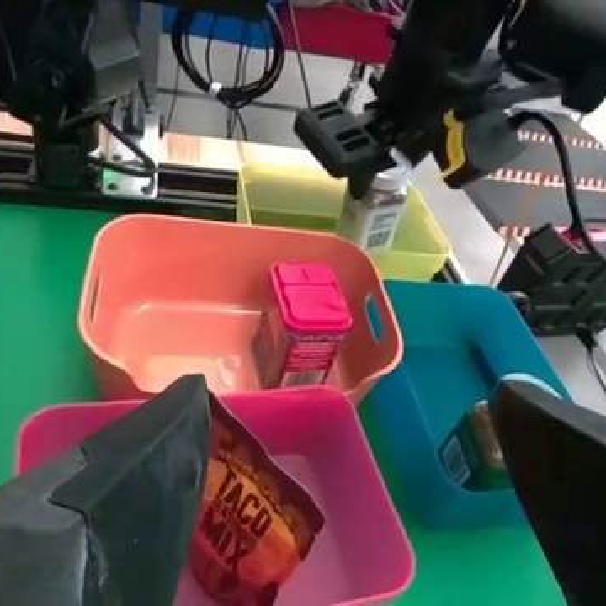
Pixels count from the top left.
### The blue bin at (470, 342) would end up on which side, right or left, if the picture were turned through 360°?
right

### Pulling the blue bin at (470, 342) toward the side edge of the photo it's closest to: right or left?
right

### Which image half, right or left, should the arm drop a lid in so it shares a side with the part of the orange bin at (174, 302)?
left

